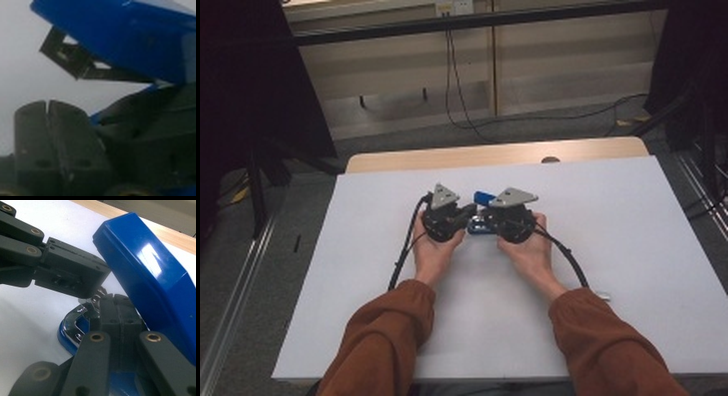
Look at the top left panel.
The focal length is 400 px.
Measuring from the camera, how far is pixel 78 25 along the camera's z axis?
0.272ft

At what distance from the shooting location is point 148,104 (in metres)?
0.110

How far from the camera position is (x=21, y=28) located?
228 millimetres

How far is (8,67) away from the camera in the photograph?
0.659ft

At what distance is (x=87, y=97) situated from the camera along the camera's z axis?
0.195m

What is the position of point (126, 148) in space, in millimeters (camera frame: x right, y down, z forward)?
(7, 13, 103)

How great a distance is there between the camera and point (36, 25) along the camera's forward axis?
0.234 metres

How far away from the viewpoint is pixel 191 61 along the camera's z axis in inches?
4.06

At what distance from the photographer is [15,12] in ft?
0.788

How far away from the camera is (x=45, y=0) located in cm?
8.4

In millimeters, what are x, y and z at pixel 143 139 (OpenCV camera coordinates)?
(10, 10, 102)

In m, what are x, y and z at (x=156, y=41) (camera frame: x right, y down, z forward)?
(0.012, -0.012, 0.089)

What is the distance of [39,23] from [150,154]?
0.152 meters
